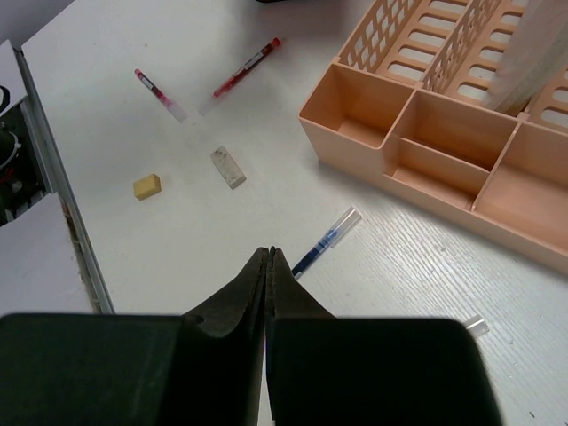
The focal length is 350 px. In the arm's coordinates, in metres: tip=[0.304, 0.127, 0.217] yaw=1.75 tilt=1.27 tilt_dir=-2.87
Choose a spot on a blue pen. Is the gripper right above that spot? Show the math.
Blue pen: at (348, 221)
Going straight down, the gripper lands at: (340, 308)
Error right in the picture: about 0.013 m
Error up in the picture: about 0.086 m
Picture right, in the arm's axes = (cos(yaw), sin(yaw)) = (cos(1.75), sin(1.75)) = (-0.178, 0.984)
Picture up, in the arm's axes = (-sin(yaw), cos(yaw)) = (-0.984, -0.178)
Move = error right * picture right + error up * picture up = 0.013 * (-0.178, 0.984) + 0.086 * (-0.984, -0.178) = (-0.087, -0.003) m
Goal = tip + move = (0.304, 0.127) + (-0.087, -0.003) = (0.217, 0.124) m
Distance to move = sqrt((-0.087)^2 + (-0.003)^2) = 0.087 m
Lined up (within 0.02 m)? 0.087 >= 0.02, so no
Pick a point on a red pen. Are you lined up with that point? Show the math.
Red pen: at (243, 71)
Going straight down, the gripper lands at: (340, 308)
Error right in the picture: about -0.111 m
Error up in the picture: about 0.311 m
Picture right, in the arm's axes = (cos(yaw), sin(yaw)) = (cos(1.75), sin(1.75)) = (-0.178, 0.984)
Picture up, in the arm's axes = (-sin(yaw), cos(yaw)) = (-0.984, -0.178)
Move = error right * picture right + error up * picture up = -0.111 * (-0.178, 0.984) + 0.311 * (-0.984, -0.178) = (-0.286, -0.165) m
Goal = tip + move = (0.304, 0.127) + (-0.286, -0.165) = (0.018, -0.038) m
Distance to move = sqrt((-0.286)^2 + (-0.165)^2) = 0.330 m
Lined up (within 0.02 m)? 0.330 >= 0.02, so no
